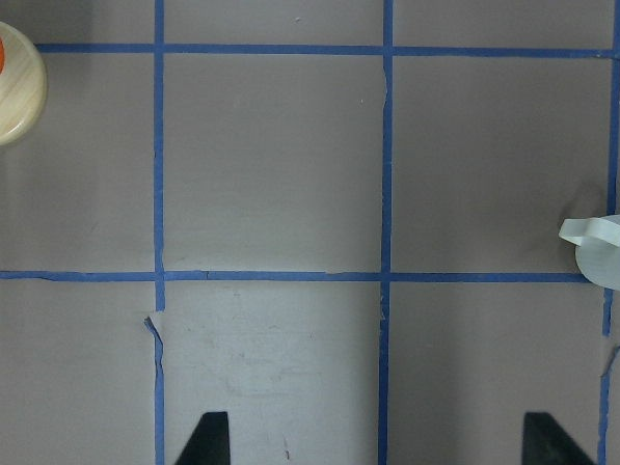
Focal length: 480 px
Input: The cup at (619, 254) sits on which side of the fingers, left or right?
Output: right
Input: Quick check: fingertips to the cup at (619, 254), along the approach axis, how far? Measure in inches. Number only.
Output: 10.7
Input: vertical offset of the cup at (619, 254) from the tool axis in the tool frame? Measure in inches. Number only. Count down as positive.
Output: -0.9
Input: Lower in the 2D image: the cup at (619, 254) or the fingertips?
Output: the fingertips
